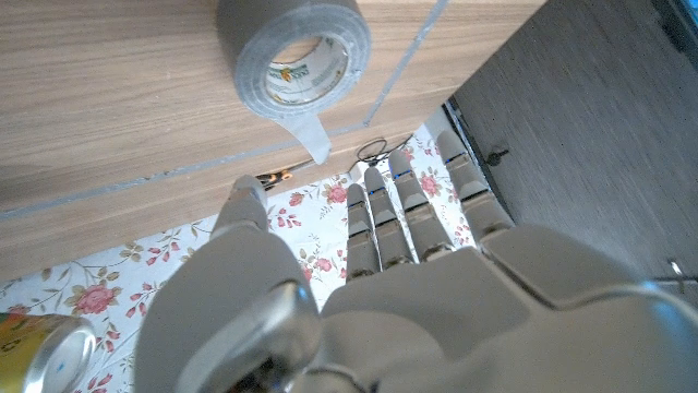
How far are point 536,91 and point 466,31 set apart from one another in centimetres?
140.9

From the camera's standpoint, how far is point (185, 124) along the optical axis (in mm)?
293

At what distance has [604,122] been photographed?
1.175m

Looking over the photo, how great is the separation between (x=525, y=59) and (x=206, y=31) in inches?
67.96

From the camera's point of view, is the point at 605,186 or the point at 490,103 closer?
the point at 605,186

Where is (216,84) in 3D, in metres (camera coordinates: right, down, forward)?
(-0.134, -0.115, 0.257)

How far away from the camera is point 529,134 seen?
148.4 cm

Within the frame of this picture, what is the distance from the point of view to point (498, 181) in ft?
5.835

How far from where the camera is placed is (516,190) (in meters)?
1.684

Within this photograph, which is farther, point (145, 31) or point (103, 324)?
point (103, 324)

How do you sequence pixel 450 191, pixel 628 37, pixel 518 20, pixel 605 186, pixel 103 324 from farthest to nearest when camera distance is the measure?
pixel 605 186
pixel 628 37
pixel 450 191
pixel 103 324
pixel 518 20

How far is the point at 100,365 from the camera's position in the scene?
1.647 ft

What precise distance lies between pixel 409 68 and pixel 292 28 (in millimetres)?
256

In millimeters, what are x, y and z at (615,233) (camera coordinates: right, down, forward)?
(1437, 148, 1284)

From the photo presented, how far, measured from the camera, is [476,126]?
5.799ft

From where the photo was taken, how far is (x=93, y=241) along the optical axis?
0.477 metres

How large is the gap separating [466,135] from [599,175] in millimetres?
782
